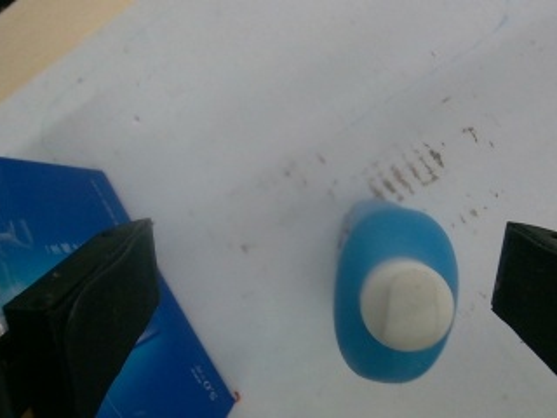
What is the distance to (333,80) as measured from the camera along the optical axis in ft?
1.061

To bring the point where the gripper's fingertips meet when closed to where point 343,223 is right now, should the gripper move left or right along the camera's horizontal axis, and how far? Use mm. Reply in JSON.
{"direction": "right", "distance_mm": 44}

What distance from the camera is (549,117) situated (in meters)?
0.296

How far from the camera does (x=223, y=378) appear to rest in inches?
13.46

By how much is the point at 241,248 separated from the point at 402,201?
0.146 meters

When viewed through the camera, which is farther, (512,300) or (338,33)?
(338,33)

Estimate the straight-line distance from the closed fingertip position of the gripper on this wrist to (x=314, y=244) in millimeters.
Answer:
217

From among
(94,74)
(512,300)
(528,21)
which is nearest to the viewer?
(512,300)

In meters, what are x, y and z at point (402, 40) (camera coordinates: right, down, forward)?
(0.105, -0.141, 0.314)

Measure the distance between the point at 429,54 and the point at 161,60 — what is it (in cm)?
23.6

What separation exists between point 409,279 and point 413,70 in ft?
0.785

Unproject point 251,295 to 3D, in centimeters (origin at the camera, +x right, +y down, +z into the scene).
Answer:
(-2.4, 7.7, 33.7)

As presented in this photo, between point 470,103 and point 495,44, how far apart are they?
2.01 inches

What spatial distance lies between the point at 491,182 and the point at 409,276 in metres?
0.220

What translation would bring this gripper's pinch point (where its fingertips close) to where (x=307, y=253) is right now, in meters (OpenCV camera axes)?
(0.013, 0.031, 0.216)

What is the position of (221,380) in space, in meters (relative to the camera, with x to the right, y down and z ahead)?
(-0.051, 0.155, 0.341)

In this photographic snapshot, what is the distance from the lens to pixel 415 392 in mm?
317

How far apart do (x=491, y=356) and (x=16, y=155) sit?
1.533 feet

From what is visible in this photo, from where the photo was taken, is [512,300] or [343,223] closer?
[512,300]

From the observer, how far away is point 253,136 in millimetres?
335

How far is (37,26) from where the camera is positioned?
376 millimetres

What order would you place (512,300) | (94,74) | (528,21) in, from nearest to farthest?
(512,300)
(528,21)
(94,74)

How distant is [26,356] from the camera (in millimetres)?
60

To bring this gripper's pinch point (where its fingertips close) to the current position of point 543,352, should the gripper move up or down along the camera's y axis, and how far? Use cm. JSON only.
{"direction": "down", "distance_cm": 2.3}

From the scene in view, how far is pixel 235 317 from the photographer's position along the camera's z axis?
33.9cm

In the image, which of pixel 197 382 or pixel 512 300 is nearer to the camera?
pixel 512 300

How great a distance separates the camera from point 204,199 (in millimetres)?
342
